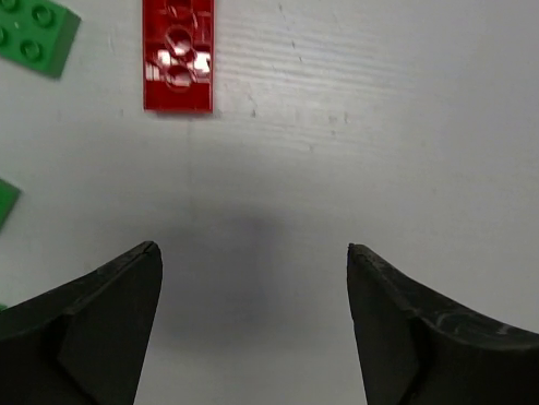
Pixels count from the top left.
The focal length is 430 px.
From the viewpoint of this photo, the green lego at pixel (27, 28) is 19.1 centimetres away.
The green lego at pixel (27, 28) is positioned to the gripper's left.
